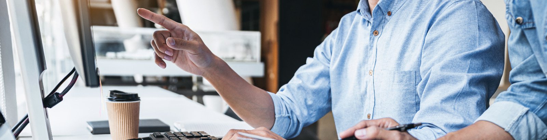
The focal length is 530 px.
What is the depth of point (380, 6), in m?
1.524
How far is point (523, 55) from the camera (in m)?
1.112
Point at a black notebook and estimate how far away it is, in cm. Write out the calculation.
Location: (142, 127)
Opposite edges: (87, 127), (169, 127)
Span in pixels = 169 - 87 = 82 px
Physical span: about 23.8 cm
Depth = focal length * physical span / span in pixels = 530 * 23.8 / 82 = 153.8 cm
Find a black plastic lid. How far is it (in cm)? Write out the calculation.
Location: (122, 96)
Opposite edges: (108, 96), (140, 97)
Span in pixels = sqrt((140 - 108)^2 + (97 - 96)^2) = 32 px
Physical span: about 7.9 cm
Depth = focal length * physical span / span in pixels = 530 * 7.9 / 32 = 130.8 cm
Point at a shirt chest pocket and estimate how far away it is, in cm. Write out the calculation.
Location: (395, 95)
Opposite edges: (390, 70), (402, 123)
Span in pixels = sqrt((402 - 390)^2 + (123 - 70)^2) = 54 px
Physical span: about 14.8 cm
Depth = focal length * physical span / span in pixels = 530 * 14.8 / 54 = 145.3 cm
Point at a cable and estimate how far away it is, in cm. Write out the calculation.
Location: (66, 89)
Opposite edges: (13, 134), (77, 72)
Span in pixels = sqrt((77 - 13)^2 + (134 - 72)^2) = 89 px
Physical span: about 20.1 cm
Depth = focal length * physical span / span in pixels = 530 * 20.1 / 89 = 119.7 cm
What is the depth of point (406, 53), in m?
1.451
